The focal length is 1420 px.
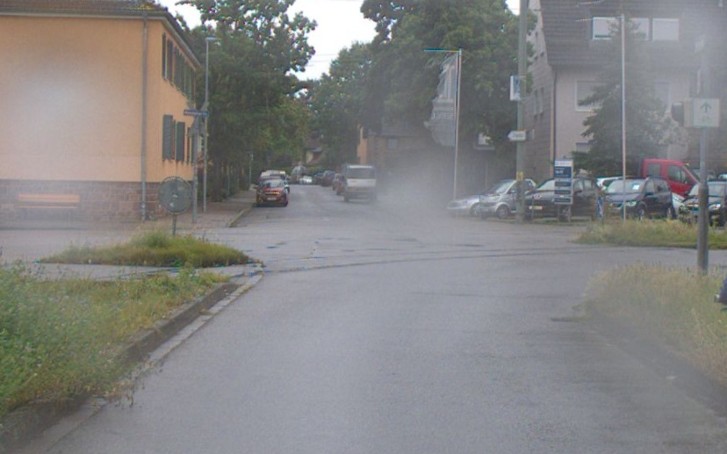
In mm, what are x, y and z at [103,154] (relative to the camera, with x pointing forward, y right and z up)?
(48091, -8791, 2350)

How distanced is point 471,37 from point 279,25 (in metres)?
15.4

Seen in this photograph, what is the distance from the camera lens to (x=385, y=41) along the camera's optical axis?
236ft

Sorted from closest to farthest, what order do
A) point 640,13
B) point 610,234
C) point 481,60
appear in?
point 610,234 < point 481,60 < point 640,13

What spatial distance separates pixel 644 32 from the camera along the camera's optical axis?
6909 centimetres

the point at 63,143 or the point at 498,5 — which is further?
the point at 498,5

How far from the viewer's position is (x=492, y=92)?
2520 inches

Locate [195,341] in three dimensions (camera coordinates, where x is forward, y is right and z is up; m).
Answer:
(13.25, -1.56, -1.01)

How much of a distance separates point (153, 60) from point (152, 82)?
75 cm

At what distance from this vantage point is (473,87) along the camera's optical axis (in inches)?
2542

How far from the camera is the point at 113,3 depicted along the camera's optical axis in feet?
158

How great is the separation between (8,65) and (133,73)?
4.18 meters

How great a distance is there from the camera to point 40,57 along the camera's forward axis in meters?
47.9

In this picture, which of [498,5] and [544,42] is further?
[544,42]

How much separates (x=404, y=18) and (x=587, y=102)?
32.8ft

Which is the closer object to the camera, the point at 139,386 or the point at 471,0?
the point at 139,386

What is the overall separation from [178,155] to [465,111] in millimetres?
15420

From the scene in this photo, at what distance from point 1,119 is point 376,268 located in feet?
87.0

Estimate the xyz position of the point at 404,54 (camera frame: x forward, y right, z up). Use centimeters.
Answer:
(6588, 190, 767)

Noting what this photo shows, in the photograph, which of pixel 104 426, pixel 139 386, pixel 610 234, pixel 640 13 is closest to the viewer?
pixel 104 426

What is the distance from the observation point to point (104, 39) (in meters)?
47.9

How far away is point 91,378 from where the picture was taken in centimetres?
877

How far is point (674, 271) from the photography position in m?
16.3
